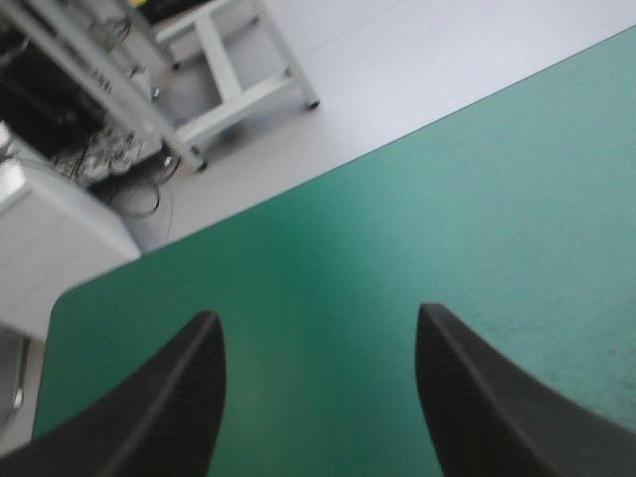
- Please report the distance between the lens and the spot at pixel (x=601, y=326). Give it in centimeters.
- 39.6 cm
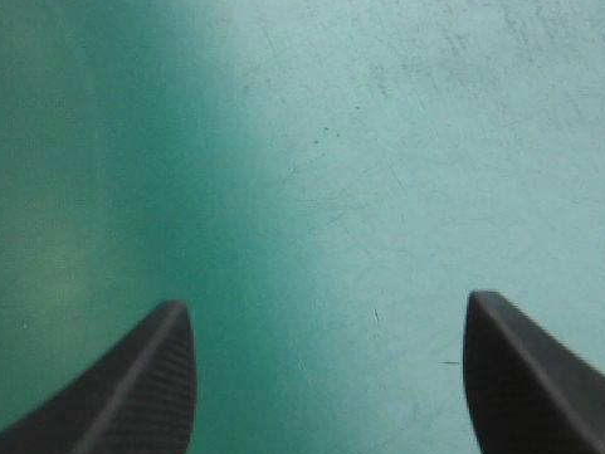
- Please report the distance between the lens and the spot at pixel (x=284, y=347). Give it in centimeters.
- 38.9 cm
